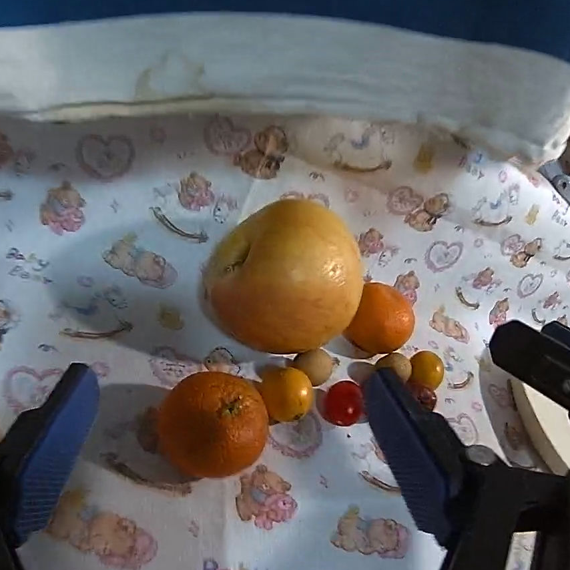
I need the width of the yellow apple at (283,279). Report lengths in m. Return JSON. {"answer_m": 0.082}
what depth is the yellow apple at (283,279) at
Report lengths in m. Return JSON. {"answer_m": 0.188}
